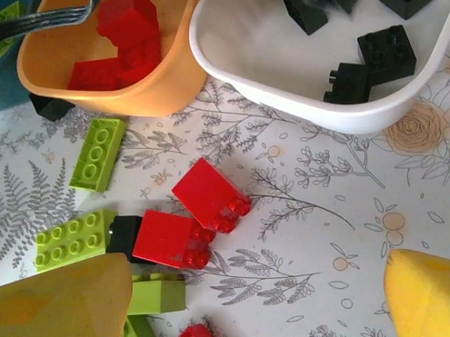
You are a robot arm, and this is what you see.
- Suppose someone pokes the orange tub at <49, 53> so it slides left in the picture; does it go away from the centre or toward the centre of the frame?
- Away from the centre.
- Suppose the photo fades out column by column, beginning on the right. Is the orange tub at <49, 53> gone before the middle of the picture?
- No.
